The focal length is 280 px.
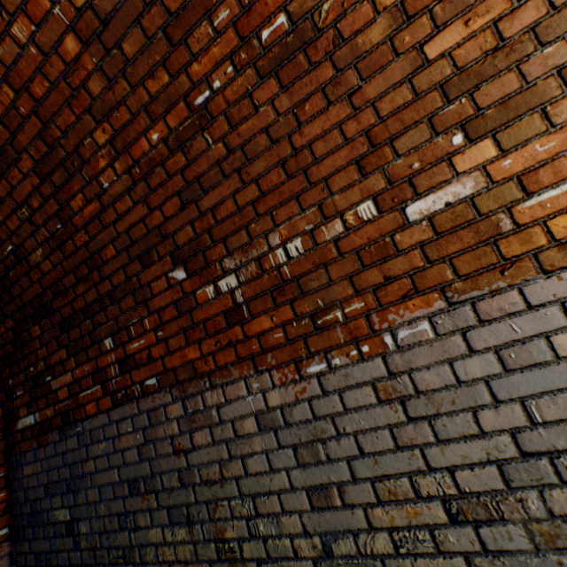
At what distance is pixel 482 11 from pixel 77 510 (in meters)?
3.58

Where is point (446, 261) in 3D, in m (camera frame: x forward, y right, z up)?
(1.12, 0.64, 0.09)

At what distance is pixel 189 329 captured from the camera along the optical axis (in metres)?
1.67

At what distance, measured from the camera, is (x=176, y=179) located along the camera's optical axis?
1.63m

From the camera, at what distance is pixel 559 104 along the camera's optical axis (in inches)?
38.9

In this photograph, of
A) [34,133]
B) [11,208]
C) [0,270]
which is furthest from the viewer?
[0,270]

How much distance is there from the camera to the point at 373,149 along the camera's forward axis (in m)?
1.24

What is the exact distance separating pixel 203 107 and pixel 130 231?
0.88 metres

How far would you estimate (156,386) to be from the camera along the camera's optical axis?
1768 millimetres

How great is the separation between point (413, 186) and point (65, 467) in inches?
117

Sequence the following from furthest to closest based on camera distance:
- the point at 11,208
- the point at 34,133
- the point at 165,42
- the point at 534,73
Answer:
the point at 11,208
the point at 34,133
the point at 165,42
the point at 534,73

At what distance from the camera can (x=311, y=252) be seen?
136cm

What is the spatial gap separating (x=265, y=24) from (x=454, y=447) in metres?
1.95

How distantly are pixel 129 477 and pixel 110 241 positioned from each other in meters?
1.54

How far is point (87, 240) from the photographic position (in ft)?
6.40

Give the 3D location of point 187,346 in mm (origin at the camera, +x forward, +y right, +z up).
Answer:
(1673, -567, -374)

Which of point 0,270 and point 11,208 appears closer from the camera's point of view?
point 11,208

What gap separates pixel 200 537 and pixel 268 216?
1766 mm

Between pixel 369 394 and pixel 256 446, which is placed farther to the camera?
pixel 256 446

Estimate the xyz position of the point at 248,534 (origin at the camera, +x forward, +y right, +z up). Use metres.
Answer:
(1.42, -0.17, -1.26)

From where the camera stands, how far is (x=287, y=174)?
1400 mm

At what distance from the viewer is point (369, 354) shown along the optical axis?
123 centimetres

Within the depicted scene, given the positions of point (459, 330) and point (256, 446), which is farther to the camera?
point (256, 446)
